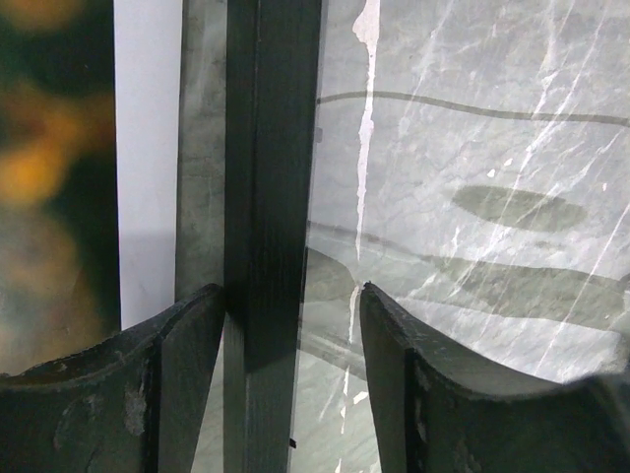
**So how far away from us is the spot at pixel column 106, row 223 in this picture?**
Roughly 12.3 centimetres from the viewpoint.

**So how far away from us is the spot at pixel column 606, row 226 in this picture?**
Roughly 25.5 centimetres from the viewpoint.

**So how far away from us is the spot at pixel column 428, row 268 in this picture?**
Roughly 19.7 centimetres from the viewpoint.

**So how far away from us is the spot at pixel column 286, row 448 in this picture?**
Roughly 16.5 centimetres from the viewpoint.

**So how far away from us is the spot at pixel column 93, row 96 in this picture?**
Roughly 11.0 centimetres from the viewpoint.

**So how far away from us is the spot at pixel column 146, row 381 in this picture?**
Roughly 8.3 centimetres from the viewpoint.

